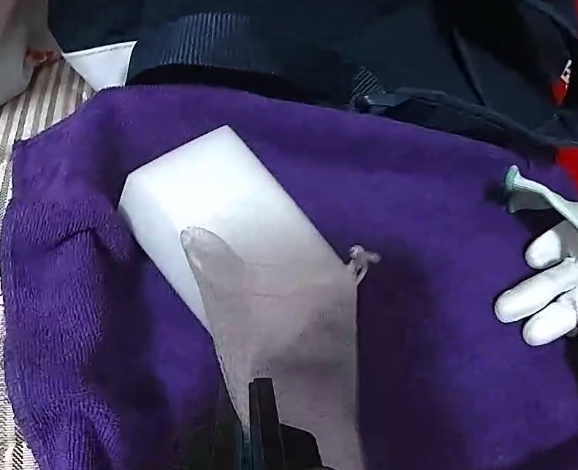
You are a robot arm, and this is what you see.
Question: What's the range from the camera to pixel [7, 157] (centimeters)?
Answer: 19.8

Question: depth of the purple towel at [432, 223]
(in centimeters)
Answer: 25.4

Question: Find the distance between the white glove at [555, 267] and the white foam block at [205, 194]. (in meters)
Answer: 0.202

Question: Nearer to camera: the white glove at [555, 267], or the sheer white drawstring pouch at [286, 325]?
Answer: sheer white drawstring pouch

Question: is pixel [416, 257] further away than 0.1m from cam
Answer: yep

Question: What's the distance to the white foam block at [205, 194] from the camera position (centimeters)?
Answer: 16.1

